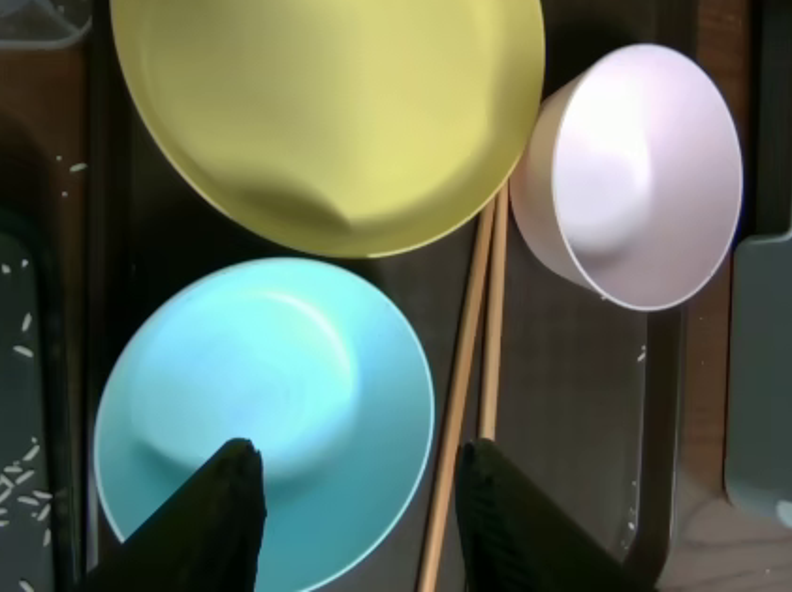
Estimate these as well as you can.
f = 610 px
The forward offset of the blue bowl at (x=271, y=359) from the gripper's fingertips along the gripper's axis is 13.5 cm.
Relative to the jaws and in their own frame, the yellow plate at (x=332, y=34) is 0.9 cm left, 4.2 cm up and 20.3 cm forward.
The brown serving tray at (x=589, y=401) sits 26.7 cm from the gripper's fingertips.
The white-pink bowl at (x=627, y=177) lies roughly 27.9 cm from the fingertips.
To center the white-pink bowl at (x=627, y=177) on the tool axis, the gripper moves 14.4 cm right and 3.3 cm down.
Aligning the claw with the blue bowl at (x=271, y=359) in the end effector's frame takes 3.3 cm left and 7.7 cm down.
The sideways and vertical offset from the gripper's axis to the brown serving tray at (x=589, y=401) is 12.6 cm right and 14.2 cm down.
